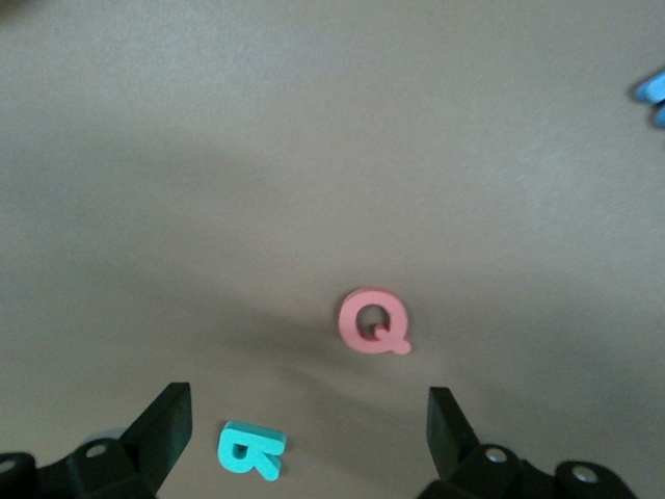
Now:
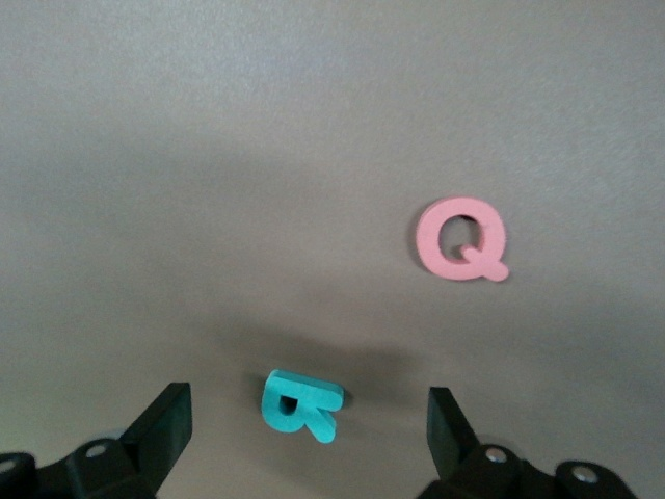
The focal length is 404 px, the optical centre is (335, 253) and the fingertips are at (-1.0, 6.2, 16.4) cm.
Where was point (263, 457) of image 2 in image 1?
[220, 493]
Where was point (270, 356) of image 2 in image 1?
[226, 410]
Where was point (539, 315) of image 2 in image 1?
[436, 379]
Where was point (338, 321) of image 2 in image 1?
[280, 383]
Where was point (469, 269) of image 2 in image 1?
[380, 345]
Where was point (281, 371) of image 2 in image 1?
[234, 423]
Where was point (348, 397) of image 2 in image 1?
[289, 443]
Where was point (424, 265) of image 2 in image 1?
[345, 342]
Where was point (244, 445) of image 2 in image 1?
[204, 483]
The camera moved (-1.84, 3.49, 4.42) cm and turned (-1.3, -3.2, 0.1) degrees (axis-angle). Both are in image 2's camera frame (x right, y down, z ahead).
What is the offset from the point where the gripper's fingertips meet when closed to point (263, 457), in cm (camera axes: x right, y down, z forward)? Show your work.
In image 1: (220, 493)
Lens distortion: small
With the camera's turn undone = (220, 493) rotated by (1.3, 3.2, -0.1) degrees = (246, 478)
Shift in y = 478 - 457 = 21 px
Pixels from centre = 478 - 253 = 225 px
Depth = (focal length * move down - pixels from centre * move ahead) / shift = (404 * 3.49 - 225 * 4.42) / 21 = (1409.96 - 994.5) / 21 = 415.46 / 21 = 19.8 cm
Right of the camera = (x - centre x) * depth / focal length = (263 - 335) * 19.8 / 404 = -3.5 cm
Down from the camera = (y - centre y) * depth / focal length = (457 - 253) * 19.8 / 404 = 10.0 cm
Offset = (right, down, depth) - fingertips = (-3.5, 10.0, 19.8) - (-1.0, 6.2, 16.4) = (-2.5, 3.8, 3.4) cm
Would the fingertips close on that exact spot? no
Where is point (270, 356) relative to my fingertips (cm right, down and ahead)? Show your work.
In image 1: (226, 410)
Lens distortion: small
With the camera's turn undone = (226, 410) rotated by (1.3, 3.2, -0.1) degrees = (251, 398)
Shift in y = 398 - 356 = 42 px
Pixels from centre = 398 - 253 = 145 px
Depth = (focal length * move down - pixels from centre * move ahead) / shift = (404 * 3.49 - 145 * 4.42) / 42 = (1409.96 - 640.9) / 42 = 769.06 / 42 = 18.3 cm
Right of the camera = (x - centre x) * depth / focal length = (270 - 335) * 18.3 / 404 = -2.9 cm
Down from the camera = (y - centre y) * depth / focal length = (356 - 253) * 18.3 / 404 = 4.7 cm
Offset = (right, down, depth) - fingertips = (-2.9, 4.7, 18.3) - (-1.0, 6.2, 16.4) = (-1.9, -1.5, 1.9) cm
Would the fingertips close on that exact spot? no
